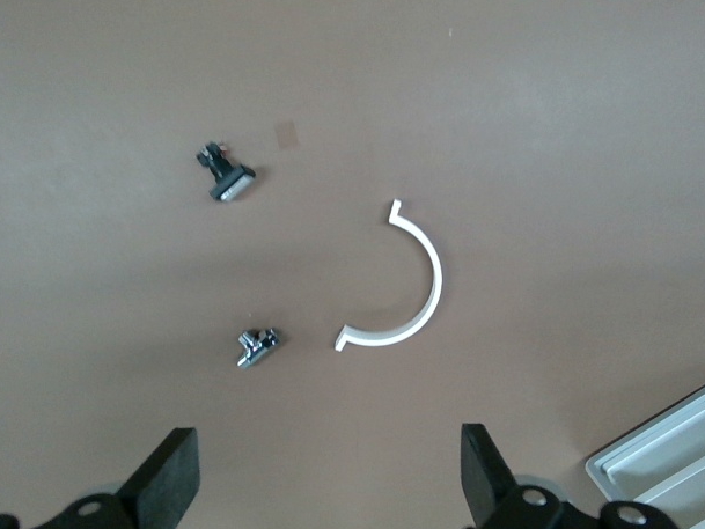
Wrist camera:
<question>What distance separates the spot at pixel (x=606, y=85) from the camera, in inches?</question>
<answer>19.3 in</answer>
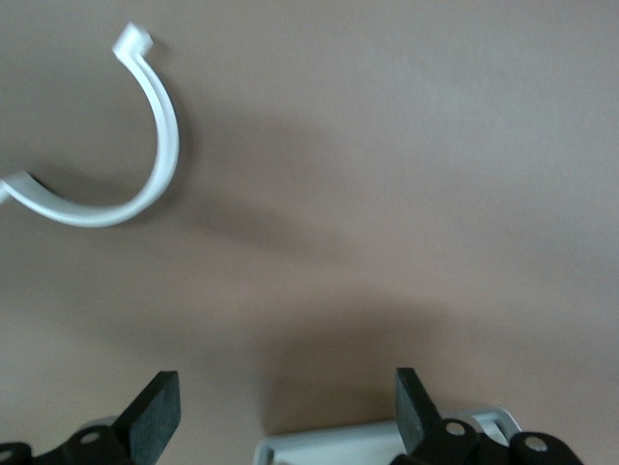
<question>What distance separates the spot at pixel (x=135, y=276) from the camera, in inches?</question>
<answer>14.3 in</answer>
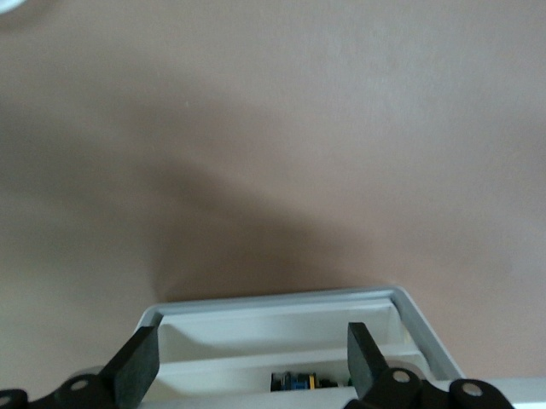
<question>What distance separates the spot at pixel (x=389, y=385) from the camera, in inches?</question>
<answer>4.0 in</answer>
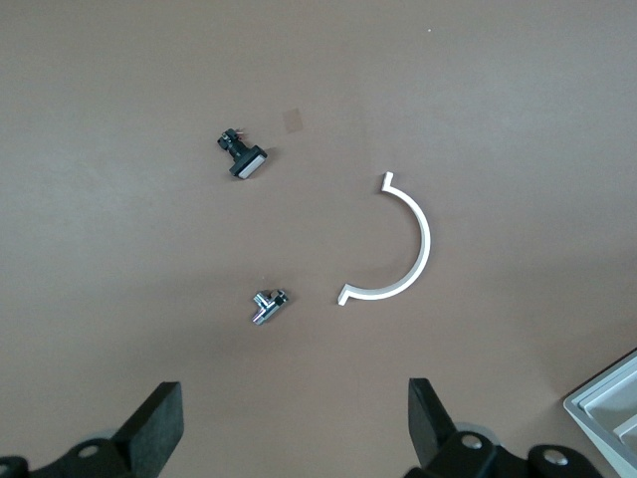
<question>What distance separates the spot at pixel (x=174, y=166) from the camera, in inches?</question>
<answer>21.2 in</answer>
